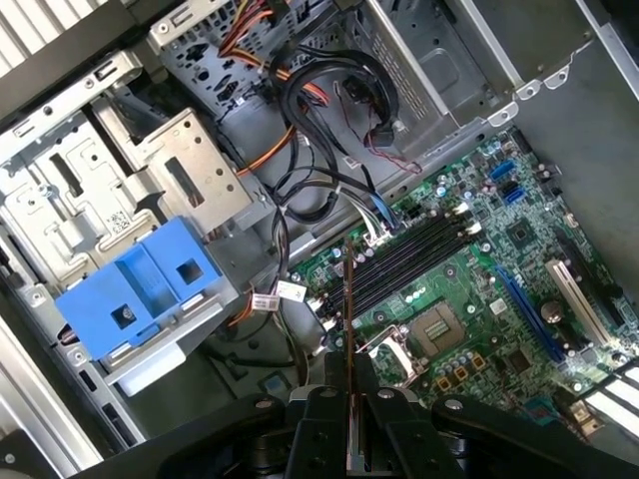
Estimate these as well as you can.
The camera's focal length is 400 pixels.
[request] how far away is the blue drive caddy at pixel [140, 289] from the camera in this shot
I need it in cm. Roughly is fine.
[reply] 21 cm
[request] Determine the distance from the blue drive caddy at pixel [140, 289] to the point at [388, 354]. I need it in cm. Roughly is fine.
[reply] 23 cm
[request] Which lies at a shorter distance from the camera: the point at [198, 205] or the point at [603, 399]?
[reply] the point at [198, 205]
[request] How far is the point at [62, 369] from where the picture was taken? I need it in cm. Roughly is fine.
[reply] 21 cm
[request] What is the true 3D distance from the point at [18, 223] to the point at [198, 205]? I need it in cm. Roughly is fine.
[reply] 10 cm
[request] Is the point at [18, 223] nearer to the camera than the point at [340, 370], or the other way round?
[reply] the point at [340, 370]
